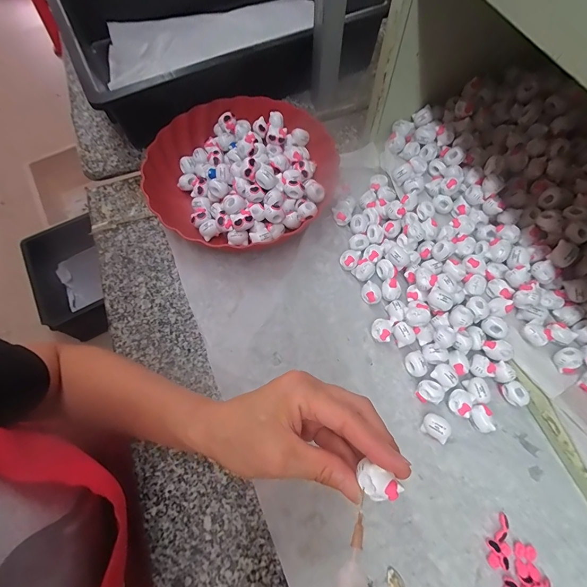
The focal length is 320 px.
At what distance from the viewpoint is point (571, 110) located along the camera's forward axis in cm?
40.4

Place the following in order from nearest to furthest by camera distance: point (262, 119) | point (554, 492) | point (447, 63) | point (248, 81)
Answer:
1. point (554, 492)
2. point (447, 63)
3. point (262, 119)
4. point (248, 81)

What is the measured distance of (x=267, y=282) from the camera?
0.393m

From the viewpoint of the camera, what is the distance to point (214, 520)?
0.303 meters

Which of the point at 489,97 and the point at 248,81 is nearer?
the point at 489,97

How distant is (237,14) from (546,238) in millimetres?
644

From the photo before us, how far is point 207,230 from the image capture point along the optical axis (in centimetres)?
40.9

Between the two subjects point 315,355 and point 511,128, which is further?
point 511,128

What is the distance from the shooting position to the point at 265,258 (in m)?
0.409

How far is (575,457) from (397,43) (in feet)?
1.497

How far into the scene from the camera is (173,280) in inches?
15.88

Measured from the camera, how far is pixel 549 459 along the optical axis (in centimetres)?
31.6

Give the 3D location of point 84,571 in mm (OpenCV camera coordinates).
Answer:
(-128, 170, 199)

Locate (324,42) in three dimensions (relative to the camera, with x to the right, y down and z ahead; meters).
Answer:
(0.040, -0.332, 0.430)

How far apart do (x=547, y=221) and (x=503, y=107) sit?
0.566ft

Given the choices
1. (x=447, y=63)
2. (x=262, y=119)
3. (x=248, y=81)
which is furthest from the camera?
(x=248, y=81)

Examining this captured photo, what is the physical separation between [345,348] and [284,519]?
174 mm

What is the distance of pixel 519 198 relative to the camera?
0.383 meters

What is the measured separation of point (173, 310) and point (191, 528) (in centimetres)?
22.1

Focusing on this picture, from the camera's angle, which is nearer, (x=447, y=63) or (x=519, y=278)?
(x=519, y=278)

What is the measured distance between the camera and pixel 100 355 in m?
0.313

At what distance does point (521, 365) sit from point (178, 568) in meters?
0.380

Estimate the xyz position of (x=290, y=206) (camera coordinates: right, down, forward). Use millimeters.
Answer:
(-4, -113, 421)
